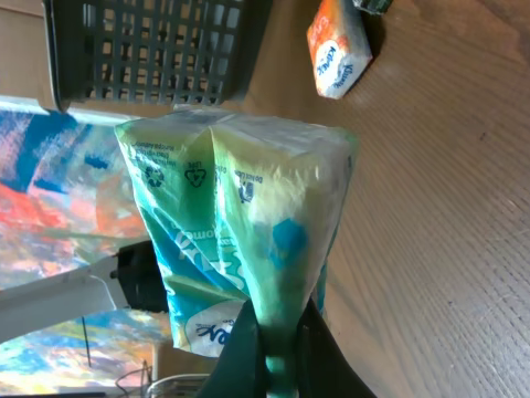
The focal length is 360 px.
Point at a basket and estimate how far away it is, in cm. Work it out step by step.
Location: (146, 51)
Opposite edges: (49, 55), (256, 55)
Apparent size = 256 - 49 = 207 px
Actual size ≈ 28.1 cm
Distance = focal length · actual size / apparent size = 360 · 28.1 / 207 = 48.9 cm
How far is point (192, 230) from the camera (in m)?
0.083
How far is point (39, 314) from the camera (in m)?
0.455
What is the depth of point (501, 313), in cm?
16.6
